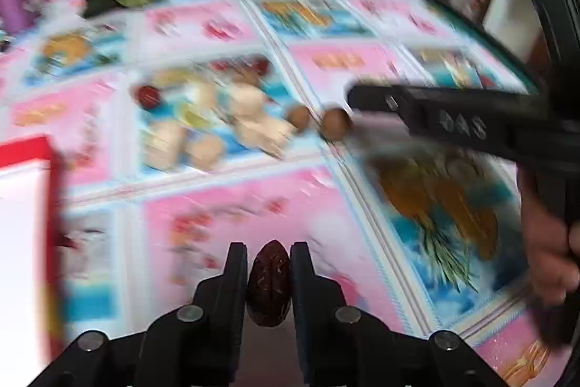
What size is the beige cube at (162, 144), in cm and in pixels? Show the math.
Real size ≈ 3.4 cm
Edges: (154, 168), (173, 119)
Apparent size = sqrt((173 - 154)^2 + (168 - 119)^2) = 53 px
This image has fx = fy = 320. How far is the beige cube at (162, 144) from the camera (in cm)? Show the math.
Depth = focal length * real size / apparent size = 320 * 3.4 / 53 = 20.5 cm
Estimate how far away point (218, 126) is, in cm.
23.5
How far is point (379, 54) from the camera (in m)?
0.319
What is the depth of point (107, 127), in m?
0.231
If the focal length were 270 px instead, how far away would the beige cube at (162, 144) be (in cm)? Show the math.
Depth = focal length * real size / apparent size = 270 * 3.4 / 53 = 17.3 cm
